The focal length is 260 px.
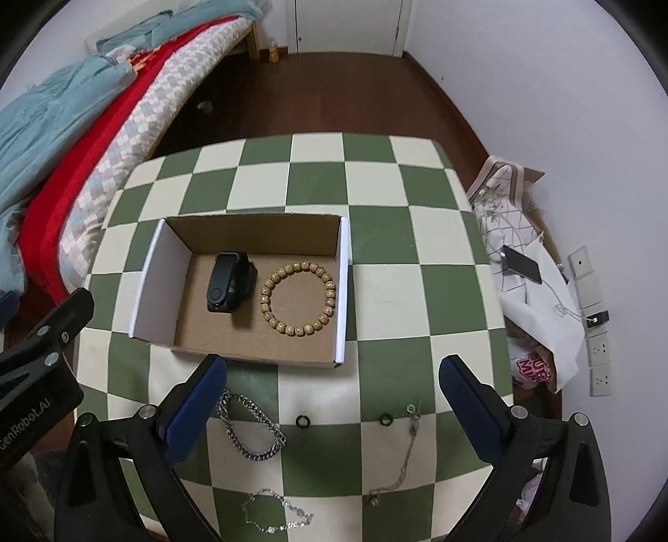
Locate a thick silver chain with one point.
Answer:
(251,434)

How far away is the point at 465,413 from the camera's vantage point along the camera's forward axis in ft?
0.255

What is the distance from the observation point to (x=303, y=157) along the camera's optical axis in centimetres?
33.7

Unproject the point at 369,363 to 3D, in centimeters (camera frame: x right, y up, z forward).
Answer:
(3.6, -7.8, 24.1)

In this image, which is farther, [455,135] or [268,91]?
[268,91]

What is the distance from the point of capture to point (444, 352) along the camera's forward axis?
245 millimetres

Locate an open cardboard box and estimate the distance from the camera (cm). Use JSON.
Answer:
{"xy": [342, 288], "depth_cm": 19.0}

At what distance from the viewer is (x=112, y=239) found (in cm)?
28.3

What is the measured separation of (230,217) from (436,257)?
0.747 ft

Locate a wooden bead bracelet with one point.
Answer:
[299,298]

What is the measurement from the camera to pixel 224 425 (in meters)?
0.211

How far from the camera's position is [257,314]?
0.253 metres

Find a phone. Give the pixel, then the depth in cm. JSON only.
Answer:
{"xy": [522, 263], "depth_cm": 56.5}

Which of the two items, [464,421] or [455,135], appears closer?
[464,421]

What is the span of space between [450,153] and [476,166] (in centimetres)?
14.7

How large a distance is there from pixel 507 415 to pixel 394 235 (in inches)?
9.93

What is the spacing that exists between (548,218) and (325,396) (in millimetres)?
895

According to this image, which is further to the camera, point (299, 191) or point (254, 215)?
point (299, 191)

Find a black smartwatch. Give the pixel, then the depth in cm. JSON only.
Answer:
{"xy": [230, 288], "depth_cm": 21.1}

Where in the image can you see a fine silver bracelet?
(278, 515)

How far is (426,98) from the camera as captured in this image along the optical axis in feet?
3.984

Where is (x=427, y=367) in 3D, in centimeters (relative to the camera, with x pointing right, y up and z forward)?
(9.6, -8.6, 23.9)

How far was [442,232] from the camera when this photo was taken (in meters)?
0.298
